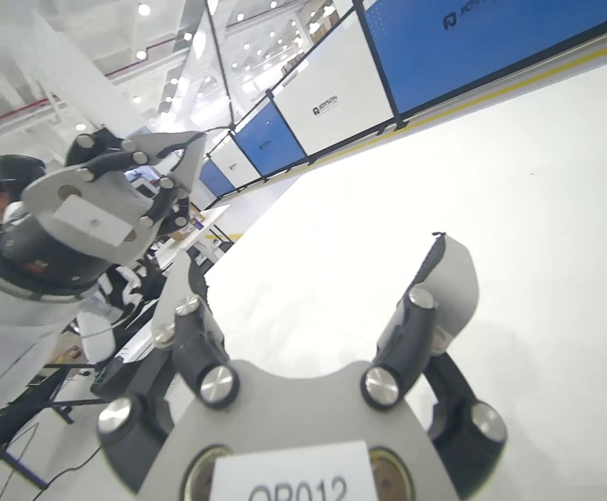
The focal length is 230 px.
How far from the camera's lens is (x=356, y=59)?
2.056 meters

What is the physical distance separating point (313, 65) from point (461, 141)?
104.15 inches

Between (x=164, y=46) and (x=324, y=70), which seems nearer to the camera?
(x=324, y=70)

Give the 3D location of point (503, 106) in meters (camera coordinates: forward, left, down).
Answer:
(0.337, -0.311, -0.211)

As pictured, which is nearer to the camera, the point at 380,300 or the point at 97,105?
the point at 380,300

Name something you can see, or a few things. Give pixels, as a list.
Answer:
- thin black strand (219, 128)

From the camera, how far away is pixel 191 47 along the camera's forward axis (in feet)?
14.594

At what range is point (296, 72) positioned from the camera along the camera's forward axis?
2469 mm

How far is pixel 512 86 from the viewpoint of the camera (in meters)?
1.529

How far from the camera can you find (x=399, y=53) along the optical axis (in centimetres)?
185.8

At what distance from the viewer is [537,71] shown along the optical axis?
1474 millimetres

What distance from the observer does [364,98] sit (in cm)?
227.0

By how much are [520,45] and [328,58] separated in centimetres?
153.8

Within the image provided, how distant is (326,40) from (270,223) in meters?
2.479

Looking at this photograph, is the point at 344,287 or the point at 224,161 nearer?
the point at 344,287

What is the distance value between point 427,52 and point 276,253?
2.334 metres

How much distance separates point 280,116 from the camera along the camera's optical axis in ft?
9.675

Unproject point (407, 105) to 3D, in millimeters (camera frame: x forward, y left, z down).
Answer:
(2121, -1000, -1343)
